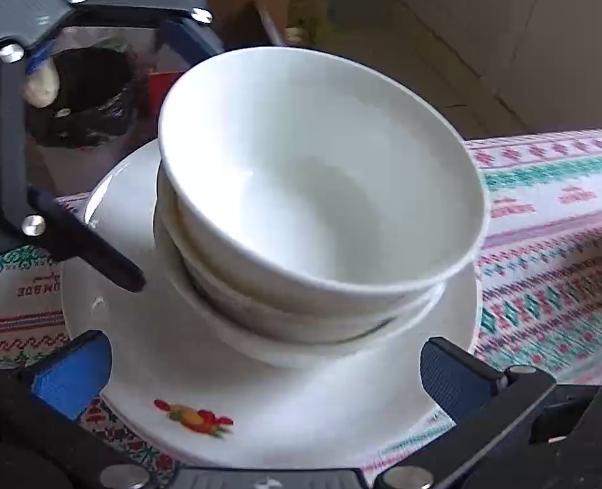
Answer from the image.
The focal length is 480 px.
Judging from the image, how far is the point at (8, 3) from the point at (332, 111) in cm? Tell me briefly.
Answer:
I'd say 13.3 cm.
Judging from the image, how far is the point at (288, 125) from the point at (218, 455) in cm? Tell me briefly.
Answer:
I'd say 12.5 cm.
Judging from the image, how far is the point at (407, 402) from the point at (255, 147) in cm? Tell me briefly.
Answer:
I'd say 11.6 cm.
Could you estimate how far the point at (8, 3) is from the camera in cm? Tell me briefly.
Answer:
I'd estimate 13.6 cm.
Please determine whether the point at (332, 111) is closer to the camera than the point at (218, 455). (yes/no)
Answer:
No
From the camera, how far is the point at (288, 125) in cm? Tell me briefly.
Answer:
Around 18.5 cm.
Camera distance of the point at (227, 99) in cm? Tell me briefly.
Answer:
Roughly 16.6 cm.
